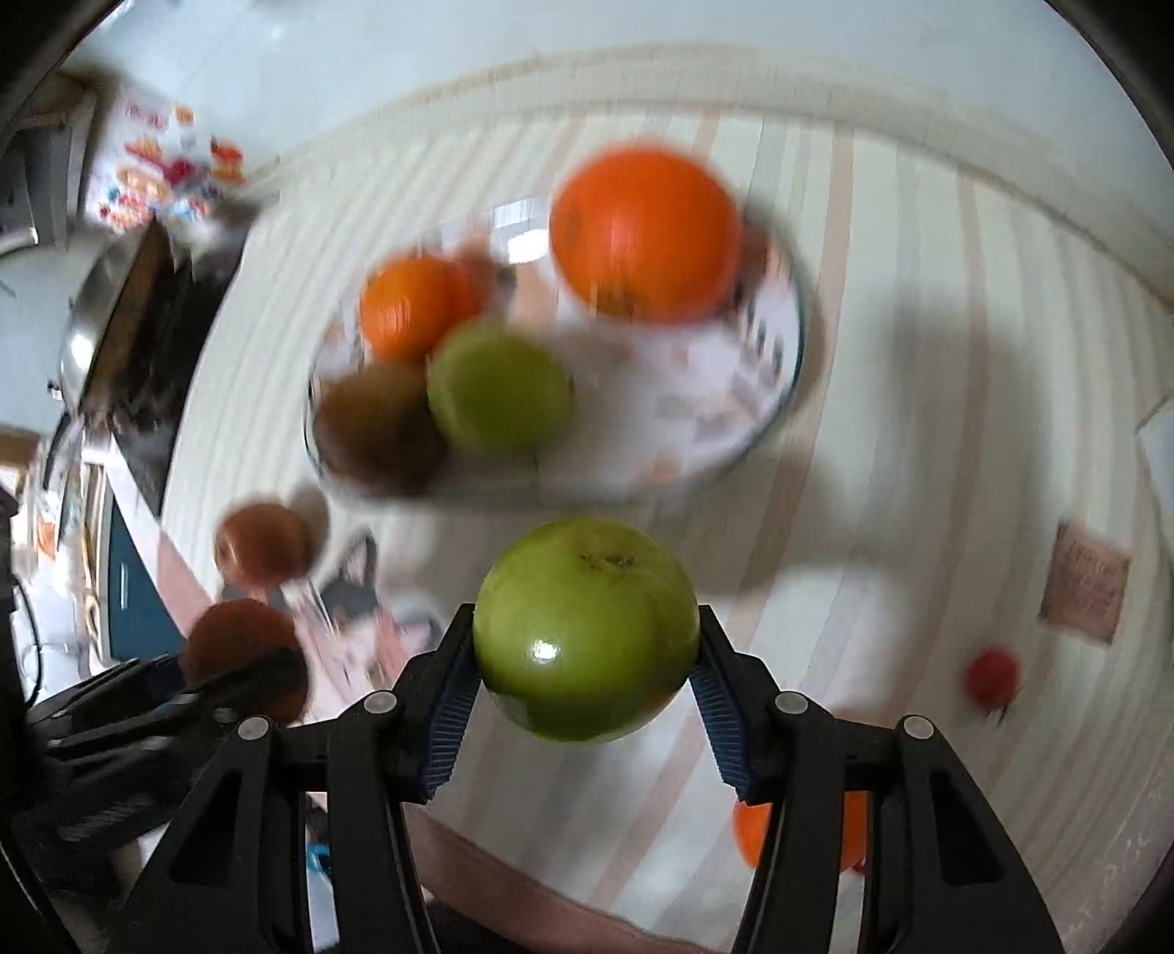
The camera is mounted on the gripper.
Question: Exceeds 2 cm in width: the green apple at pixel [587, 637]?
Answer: Yep

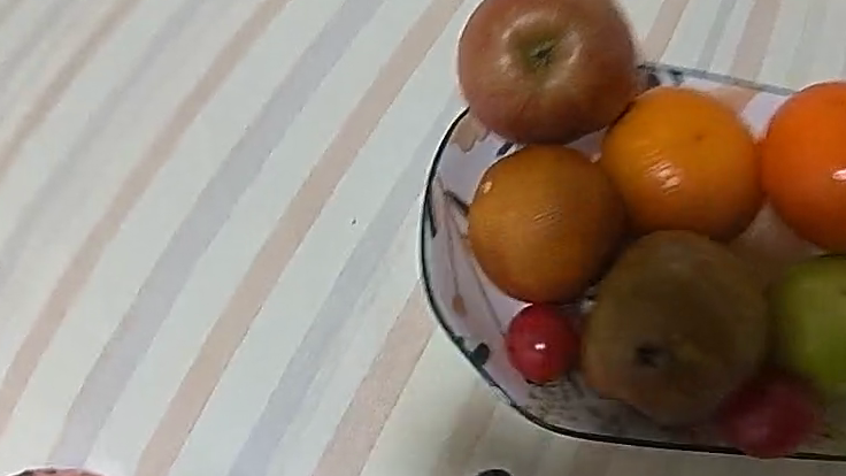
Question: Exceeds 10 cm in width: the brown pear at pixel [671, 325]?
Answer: Nope

